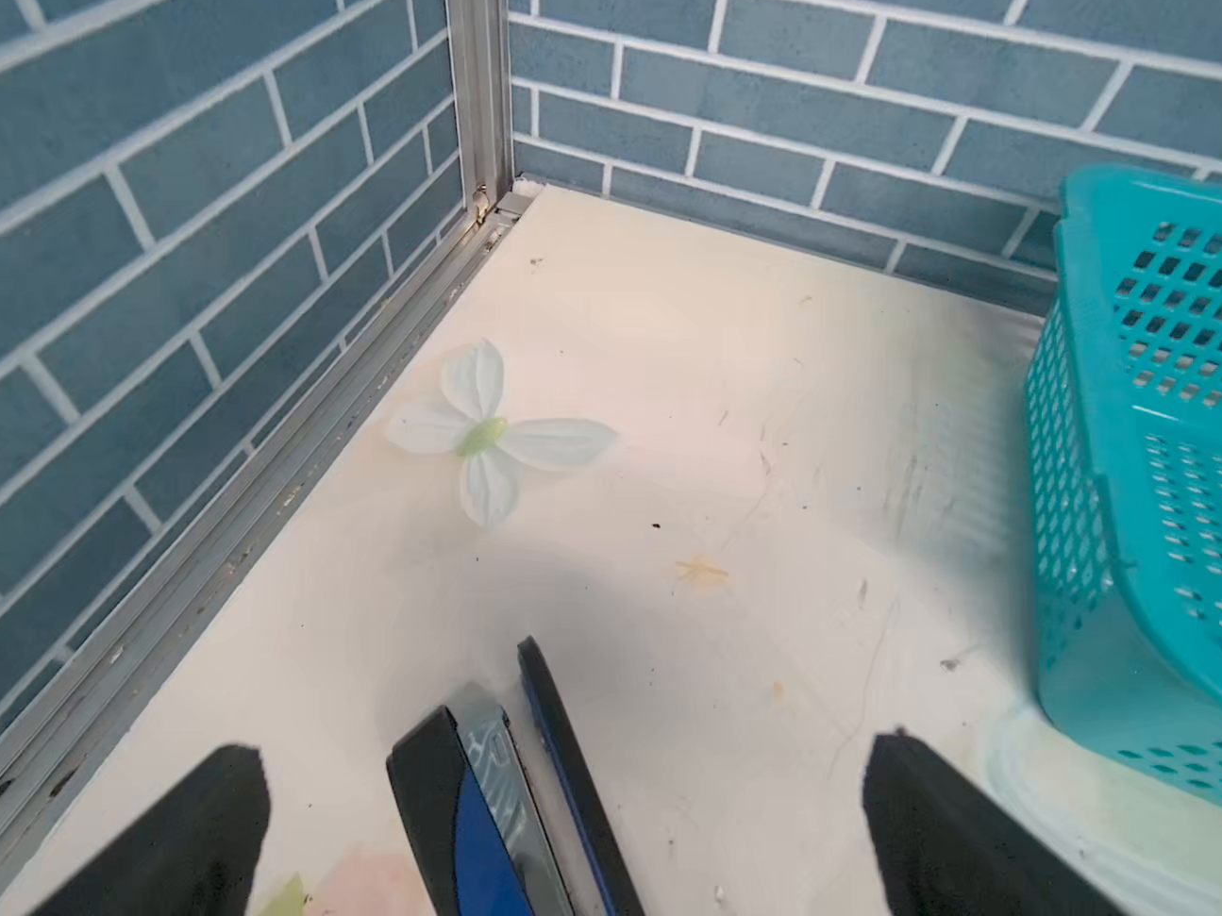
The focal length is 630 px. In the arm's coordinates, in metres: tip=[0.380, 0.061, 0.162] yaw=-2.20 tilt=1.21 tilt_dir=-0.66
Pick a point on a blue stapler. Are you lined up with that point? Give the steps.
Blue stapler: pixel (493, 804)
Spot straight below the gripper: (537, 889)
Offset right in the image ~ -0.016 m
Offset up in the image ~ 0.022 m
Image right, in the arm's axes = (cos(yaw), sin(yaw)) = (cos(-2.20), sin(-2.20)) = (-0.589, -0.808)
Image up, in the arm's axes = (-sin(yaw), cos(yaw)) = (0.808, -0.589)
Move = offset right * image right + offset up * image up = -0.016 * (-0.589, -0.808) + 0.022 * (0.808, -0.589) = (0.027, 0.000) m
Goal = tip + move = (0.380, 0.061) + (0.027, 0.000) = (0.407, 0.061) m
Length of the move = sqrt(0.027**2 + 0.000**2) = 0.027 m
Lined up (within 0.02 m)? 0.027 >= 0.02, so no
